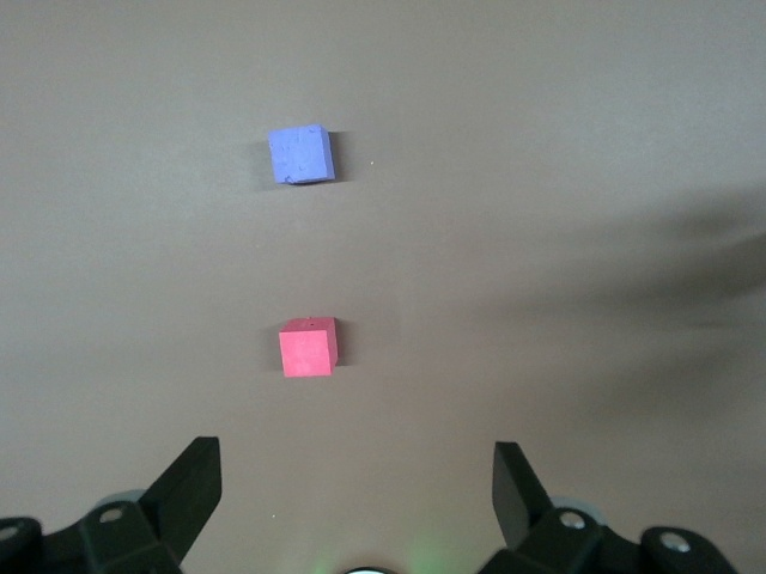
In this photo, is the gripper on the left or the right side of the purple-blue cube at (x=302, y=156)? right
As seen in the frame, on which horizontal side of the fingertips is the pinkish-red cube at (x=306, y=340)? left
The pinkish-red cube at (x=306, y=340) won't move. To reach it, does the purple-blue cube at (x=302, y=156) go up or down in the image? down
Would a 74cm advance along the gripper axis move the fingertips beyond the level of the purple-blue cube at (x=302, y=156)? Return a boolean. true
